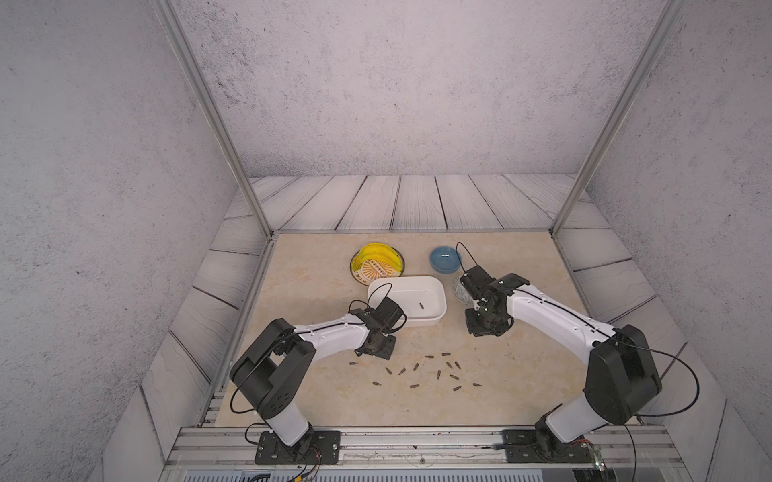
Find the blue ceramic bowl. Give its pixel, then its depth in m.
(444, 260), 1.120 m
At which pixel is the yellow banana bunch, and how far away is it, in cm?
(382, 251), 108.5 cm
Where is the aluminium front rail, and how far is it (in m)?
(624, 456), 0.739 m
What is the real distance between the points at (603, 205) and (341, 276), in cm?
90.9
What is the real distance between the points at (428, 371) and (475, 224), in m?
0.645
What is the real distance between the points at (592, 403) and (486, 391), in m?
0.387
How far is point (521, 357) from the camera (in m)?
0.899
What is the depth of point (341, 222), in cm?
124.3
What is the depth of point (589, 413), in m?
0.518
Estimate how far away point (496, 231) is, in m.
1.255
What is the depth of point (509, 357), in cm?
89.9
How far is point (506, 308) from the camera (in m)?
0.613
